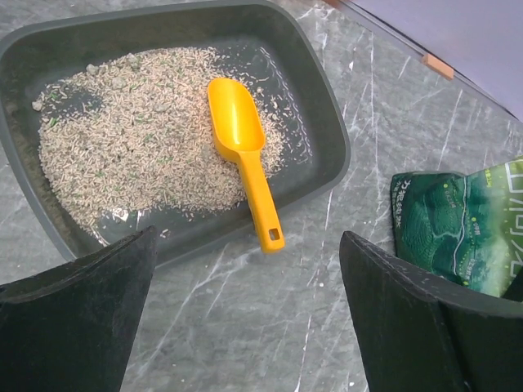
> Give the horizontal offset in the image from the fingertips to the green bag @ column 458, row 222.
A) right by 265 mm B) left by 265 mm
A
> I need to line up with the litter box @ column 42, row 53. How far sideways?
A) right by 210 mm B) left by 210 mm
B
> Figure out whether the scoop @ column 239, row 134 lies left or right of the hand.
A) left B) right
A
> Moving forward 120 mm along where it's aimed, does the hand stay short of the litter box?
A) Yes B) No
A
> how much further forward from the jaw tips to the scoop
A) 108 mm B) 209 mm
B
